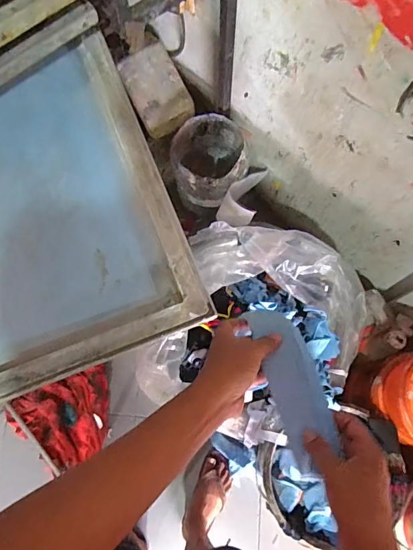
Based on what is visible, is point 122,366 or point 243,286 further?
point 122,366

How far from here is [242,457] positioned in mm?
1231

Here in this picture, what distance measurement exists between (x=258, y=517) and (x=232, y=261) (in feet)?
2.498

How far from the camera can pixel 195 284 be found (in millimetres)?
657

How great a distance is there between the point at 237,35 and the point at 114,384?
1050 millimetres

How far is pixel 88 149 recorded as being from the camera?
0.746m

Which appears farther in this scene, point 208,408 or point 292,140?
point 292,140

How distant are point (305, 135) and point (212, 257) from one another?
39.0 centimetres

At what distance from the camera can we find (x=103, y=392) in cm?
131.0

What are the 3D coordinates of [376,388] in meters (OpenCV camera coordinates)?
(0.412, 0.275, 1.005)

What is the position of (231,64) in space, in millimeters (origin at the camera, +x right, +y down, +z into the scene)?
(66, -557, 1095)

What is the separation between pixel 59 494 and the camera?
32.4 centimetres

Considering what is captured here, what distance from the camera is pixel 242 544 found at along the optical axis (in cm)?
119.9

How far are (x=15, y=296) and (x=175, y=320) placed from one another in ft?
0.881

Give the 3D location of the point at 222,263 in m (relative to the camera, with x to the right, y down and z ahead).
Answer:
(0.042, -0.028, 1.070)

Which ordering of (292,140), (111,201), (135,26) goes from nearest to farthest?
(111,201), (135,26), (292,140)

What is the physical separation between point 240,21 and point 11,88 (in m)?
0.544

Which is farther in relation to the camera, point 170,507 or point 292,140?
point 170,507

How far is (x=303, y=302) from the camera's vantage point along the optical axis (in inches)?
41.40

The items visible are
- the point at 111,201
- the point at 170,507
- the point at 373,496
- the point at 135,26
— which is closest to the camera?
the point at 373,496

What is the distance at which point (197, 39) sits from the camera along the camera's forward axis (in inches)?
47.04

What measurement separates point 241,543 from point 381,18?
1319 millimetres

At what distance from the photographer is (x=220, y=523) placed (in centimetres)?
121.1
